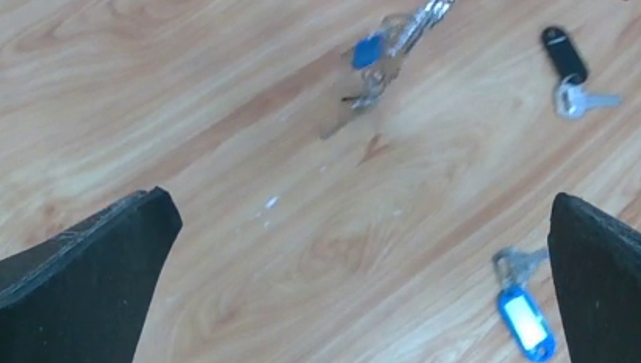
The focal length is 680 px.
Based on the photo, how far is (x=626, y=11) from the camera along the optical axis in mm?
496

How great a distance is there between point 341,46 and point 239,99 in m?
0.08

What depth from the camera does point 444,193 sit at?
1.428 ft

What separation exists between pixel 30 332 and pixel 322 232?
32.5 cm

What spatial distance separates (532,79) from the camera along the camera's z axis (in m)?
0.47

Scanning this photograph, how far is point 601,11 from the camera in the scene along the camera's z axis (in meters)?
0.49

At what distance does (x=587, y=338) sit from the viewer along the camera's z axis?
0.12m

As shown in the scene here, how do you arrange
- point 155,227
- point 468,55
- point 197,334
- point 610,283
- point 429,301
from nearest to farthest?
point 610,283 → point 155,227 → point 197,334 → point 429,301 → point 468,55

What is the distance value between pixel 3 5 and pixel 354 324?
0.29 metres

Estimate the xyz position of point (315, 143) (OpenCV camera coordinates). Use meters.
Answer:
(-0.003, -0.025, 0.429)

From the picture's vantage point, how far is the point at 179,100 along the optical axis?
1.381ft

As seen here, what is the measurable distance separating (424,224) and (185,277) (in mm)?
148

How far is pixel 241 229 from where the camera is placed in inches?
16.05

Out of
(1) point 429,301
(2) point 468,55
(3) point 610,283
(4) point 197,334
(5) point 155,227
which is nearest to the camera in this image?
(3) point 610,283

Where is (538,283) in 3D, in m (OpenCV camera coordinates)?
(0.139, 0.065, 0.429)

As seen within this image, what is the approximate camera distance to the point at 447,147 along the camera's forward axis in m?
0.44

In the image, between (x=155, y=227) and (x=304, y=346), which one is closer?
(x=155, y=227)

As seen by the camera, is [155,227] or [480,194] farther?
[480,194]

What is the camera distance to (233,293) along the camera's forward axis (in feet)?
1.30

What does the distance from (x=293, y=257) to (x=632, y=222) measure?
0.23 m

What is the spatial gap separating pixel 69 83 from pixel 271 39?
0.416 feet

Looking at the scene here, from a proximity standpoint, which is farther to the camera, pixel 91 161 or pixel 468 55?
pixel 468 55

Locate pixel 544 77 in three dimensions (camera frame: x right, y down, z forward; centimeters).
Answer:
(16.0, -7.4, 47.0)
